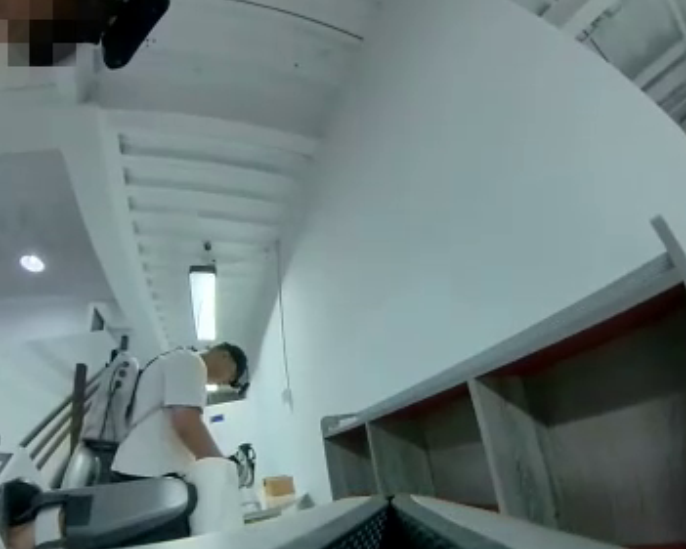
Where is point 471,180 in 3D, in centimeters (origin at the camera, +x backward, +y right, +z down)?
(-56.5, 25.0, -19.8)

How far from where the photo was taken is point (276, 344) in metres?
2.08

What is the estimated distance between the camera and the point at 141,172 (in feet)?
5.86

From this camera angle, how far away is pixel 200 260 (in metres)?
2.52

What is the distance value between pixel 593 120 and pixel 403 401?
53.4 centimetres

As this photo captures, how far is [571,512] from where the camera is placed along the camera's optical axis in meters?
0.23

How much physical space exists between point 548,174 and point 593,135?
9.1cm

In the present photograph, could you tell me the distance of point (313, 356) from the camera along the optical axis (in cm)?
133.3

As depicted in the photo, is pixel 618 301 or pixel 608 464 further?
pixel 608 464

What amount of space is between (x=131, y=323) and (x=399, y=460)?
3.14 metres

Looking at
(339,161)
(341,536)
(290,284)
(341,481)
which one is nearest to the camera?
(341,536)

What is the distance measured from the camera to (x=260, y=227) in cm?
233.9

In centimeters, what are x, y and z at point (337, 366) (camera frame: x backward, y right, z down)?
(-106.9, -2.7, 34.0)

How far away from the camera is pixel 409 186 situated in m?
0.78

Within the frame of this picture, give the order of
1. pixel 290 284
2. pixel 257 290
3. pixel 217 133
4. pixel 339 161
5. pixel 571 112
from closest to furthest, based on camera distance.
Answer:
pixel 571 112, pixel 339 161, pixel 217 133, pixel 290 284, pixel 257 290

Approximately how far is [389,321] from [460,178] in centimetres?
39.4

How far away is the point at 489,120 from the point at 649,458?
0.63 metres

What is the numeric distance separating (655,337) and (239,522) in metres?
0.43

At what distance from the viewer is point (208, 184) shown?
1.96 meters

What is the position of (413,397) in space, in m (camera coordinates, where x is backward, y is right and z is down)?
(-0.423, 0.109, 0.191)

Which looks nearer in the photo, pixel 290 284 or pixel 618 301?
pixel 618 301

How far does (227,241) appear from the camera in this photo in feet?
7.87
